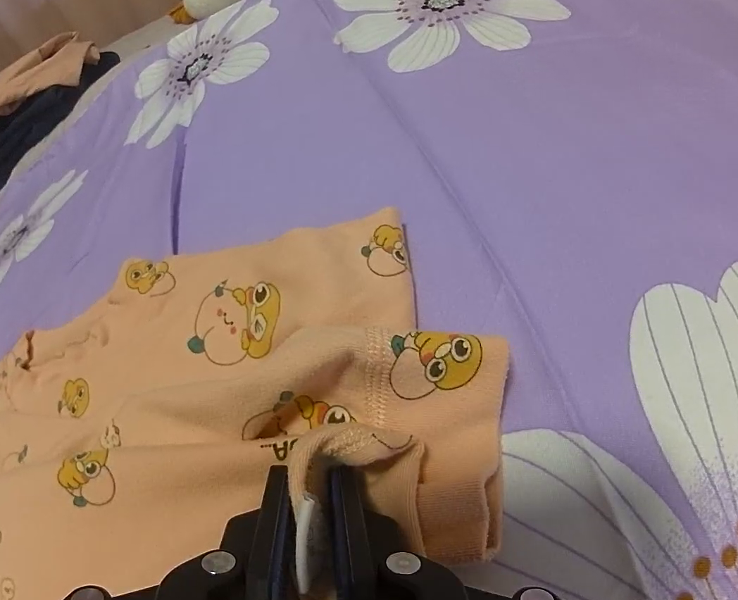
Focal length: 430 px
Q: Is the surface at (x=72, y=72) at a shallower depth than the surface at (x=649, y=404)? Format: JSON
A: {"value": false}
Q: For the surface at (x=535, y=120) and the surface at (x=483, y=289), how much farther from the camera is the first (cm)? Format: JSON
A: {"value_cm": 6.6}
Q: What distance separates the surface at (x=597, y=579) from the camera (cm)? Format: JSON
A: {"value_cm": 7.9}
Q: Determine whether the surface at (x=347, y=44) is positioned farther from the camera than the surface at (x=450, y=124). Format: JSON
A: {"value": true}
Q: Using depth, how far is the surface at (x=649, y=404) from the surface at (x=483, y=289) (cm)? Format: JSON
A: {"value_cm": 6.9}
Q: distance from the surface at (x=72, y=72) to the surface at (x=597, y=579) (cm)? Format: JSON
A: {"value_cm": 83.7}
